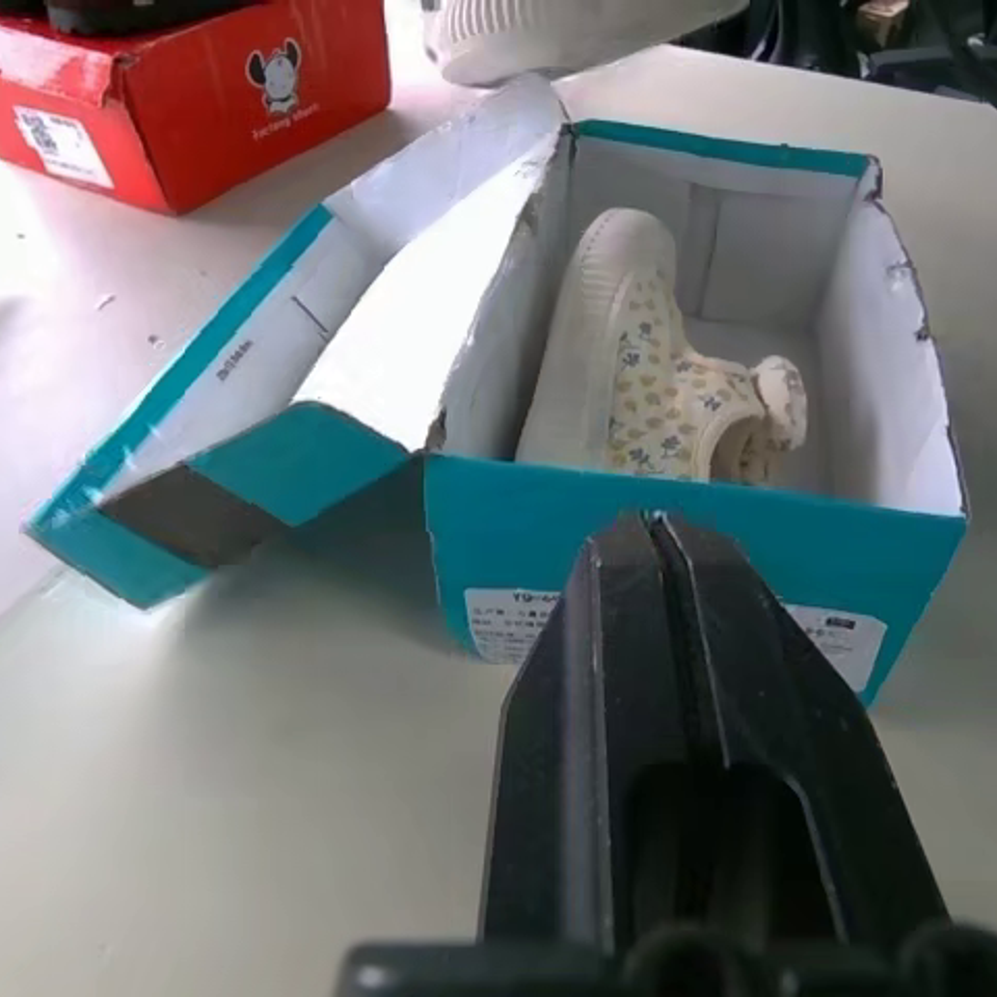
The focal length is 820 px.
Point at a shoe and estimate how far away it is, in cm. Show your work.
Position in the image: (628, 399)
Endpoints: (552, 328), (805, 395)
Size in pixels = √((805 − 552)² + (395 − 328)²) = 262 px
True size ≈ 8.8 cm
Depth = focal length × true size ÷ size in pixels = 820 × 8.8 ÷ 262 = 27.5 cm
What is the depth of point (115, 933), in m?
0.201
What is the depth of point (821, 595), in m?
0.212
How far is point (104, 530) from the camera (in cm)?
22.3
